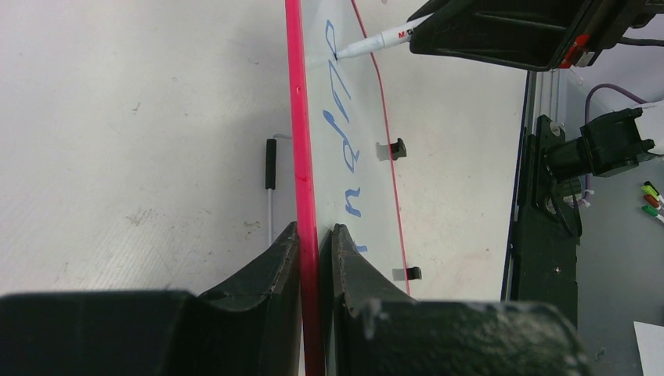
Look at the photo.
depth of point x=506, y=253
Answer in centimetres. Reply in plain English.
Its depth is about 49.4 cm.

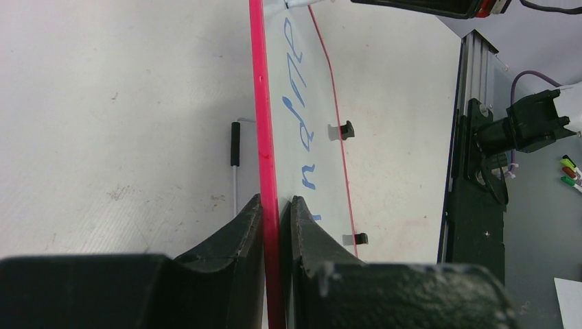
depth of point x=243, y=238
Answer in centimetres. Reply in plain English.
Its depth is about 9.1 cm.

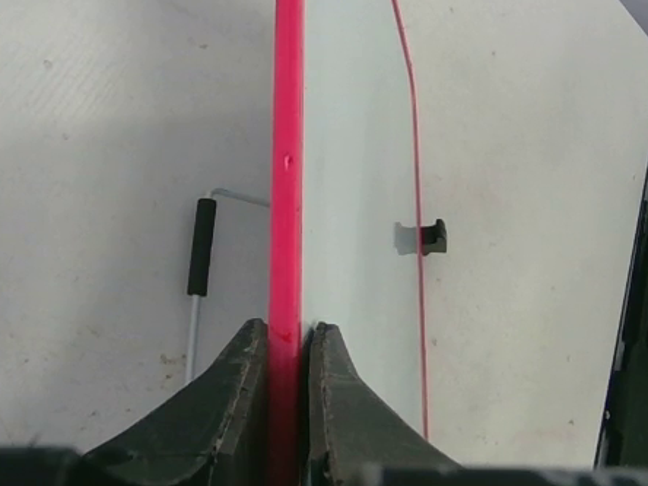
depth of point x=521, y=307
Answer in centimetres. Reply in plain English.
Its depth is about 49.0 cm.

